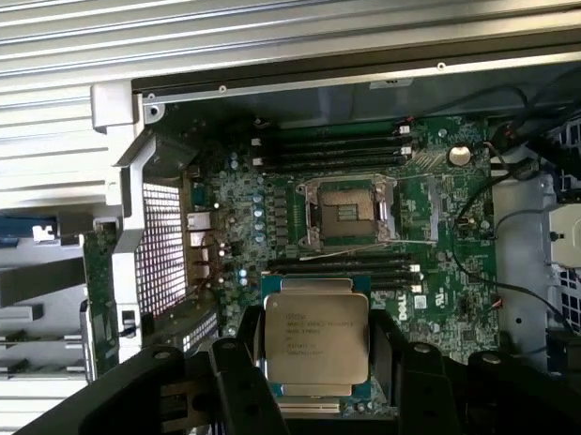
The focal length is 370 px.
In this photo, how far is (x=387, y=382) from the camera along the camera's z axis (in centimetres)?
11.3

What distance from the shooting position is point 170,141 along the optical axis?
0.954 ft

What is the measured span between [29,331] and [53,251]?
10.3cm

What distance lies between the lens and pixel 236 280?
398mm

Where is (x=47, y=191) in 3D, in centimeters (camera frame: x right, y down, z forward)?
(-29.6, -3.1, 44.4)

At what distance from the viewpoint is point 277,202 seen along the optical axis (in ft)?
1.264

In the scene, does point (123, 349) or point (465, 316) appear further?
point (465, 316)

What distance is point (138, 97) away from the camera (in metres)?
0.251

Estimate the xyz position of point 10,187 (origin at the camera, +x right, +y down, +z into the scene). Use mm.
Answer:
(-347, -38, 451)

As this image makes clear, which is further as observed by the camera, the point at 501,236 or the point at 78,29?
the point at 78,29

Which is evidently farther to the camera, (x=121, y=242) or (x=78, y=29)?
(x=78, y=29)

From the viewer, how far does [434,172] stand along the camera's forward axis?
1.225ft

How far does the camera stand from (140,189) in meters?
0.266

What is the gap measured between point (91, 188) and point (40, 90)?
0.456ft

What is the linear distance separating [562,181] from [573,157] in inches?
1.33

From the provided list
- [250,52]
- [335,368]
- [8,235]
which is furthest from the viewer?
[250,52]

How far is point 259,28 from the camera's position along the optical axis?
41.5cm

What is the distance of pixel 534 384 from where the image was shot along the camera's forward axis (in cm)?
8.4

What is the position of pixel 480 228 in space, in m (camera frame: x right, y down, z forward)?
(0.189, 0.011, 0.368)

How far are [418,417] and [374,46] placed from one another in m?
0.406

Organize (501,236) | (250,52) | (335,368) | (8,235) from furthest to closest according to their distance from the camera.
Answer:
(250,52), (501,236), (8,235), (335,368)

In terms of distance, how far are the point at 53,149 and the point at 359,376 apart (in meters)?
0.462

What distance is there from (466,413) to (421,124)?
33.0 cm
